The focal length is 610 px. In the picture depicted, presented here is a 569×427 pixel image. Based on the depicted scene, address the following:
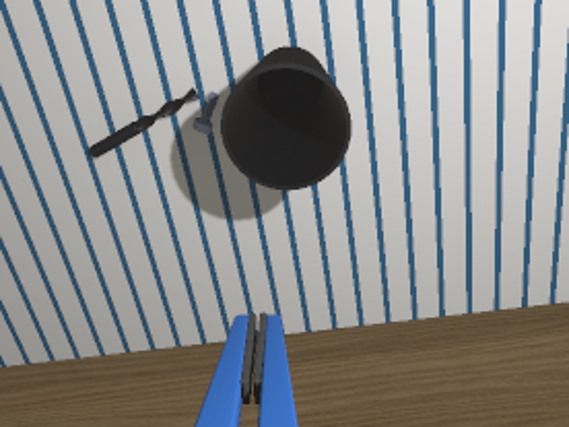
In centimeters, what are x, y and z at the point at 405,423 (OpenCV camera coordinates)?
(31.0, 54.0, 151.7)

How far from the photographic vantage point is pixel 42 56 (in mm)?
480

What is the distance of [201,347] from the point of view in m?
1.427

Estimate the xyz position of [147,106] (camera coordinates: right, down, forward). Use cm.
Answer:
(-10.8, -8.4, 49.4)

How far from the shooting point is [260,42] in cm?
47.0

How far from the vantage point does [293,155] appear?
1.417 feet

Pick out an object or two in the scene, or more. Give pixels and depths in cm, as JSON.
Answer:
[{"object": "bolt", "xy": [207, 114], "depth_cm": 48.4}, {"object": "cup", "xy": [285, 122], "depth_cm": 48.0}]

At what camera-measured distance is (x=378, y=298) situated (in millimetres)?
566

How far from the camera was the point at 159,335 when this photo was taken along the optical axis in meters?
0.593

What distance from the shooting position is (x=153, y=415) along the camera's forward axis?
1.527m

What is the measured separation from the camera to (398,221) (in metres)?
0.531
